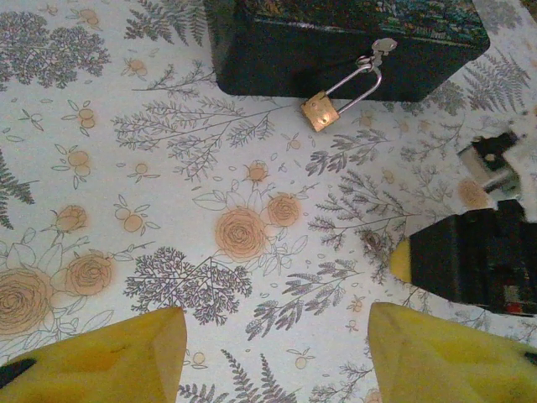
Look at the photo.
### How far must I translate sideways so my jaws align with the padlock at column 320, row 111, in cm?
4.1 centimeters right

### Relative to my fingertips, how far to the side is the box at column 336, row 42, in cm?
4.7 centimeters right

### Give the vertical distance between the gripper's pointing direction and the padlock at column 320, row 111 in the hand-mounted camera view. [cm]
1.7 centimeters up

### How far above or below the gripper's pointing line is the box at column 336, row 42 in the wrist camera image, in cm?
7.3 centimeters up

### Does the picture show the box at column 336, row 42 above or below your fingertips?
above

